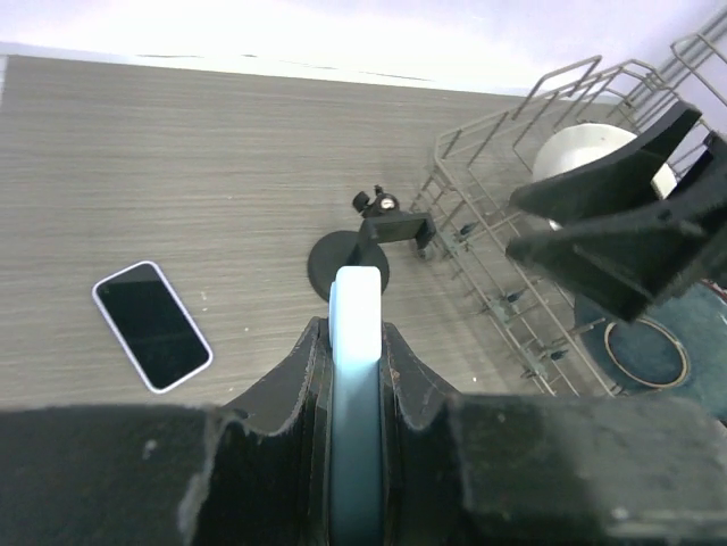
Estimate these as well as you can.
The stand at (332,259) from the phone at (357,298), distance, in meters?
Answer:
0.480 m
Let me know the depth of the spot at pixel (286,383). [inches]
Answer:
3.5 in
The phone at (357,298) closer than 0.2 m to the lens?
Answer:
Yes
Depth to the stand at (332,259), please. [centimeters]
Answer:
59.3 cm
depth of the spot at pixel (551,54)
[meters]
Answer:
0.832 m
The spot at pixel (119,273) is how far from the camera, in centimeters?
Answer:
51.8 cm
